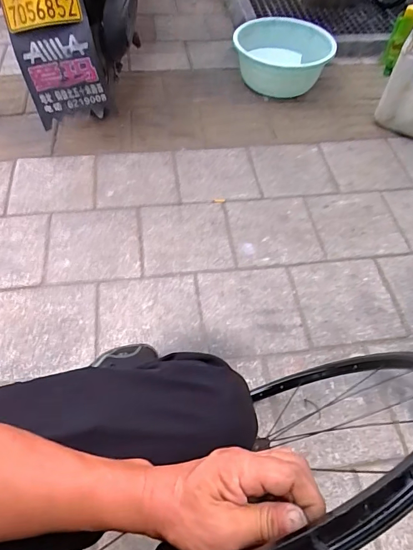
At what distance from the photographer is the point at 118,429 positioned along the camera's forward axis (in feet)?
1.24

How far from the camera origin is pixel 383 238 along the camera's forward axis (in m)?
1.11

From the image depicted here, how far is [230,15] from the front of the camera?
1967mm

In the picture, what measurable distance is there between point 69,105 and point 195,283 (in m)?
0.62

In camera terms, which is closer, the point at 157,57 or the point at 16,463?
the point at 16,463

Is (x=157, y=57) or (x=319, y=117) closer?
(x=319, y=117)

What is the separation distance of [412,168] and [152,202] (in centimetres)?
85.1

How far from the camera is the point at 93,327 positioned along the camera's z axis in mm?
906

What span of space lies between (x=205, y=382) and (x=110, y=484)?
14.5 centimetres

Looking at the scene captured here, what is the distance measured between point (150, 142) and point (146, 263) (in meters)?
0.52

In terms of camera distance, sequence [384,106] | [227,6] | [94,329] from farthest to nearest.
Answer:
[227,6] → [384,106] → [94,329]

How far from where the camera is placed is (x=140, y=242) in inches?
42.32

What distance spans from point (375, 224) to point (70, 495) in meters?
1.07

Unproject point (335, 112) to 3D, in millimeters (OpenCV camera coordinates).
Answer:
(468, -593, 1420)

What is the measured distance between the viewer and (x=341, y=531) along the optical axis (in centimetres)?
27.6

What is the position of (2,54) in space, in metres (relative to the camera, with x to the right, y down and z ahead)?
(-0.778, -0.841, 1.487)

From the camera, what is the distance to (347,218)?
1.14 m

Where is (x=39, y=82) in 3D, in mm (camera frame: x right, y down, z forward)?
(-450, -519, 1049)

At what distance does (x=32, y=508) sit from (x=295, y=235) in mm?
921

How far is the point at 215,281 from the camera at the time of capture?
1011mm

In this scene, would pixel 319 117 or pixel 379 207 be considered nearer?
pixel 379 207

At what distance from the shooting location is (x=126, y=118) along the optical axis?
50.41 inches

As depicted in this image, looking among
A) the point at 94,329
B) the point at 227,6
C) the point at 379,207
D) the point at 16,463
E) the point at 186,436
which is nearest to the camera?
the point at 16,463
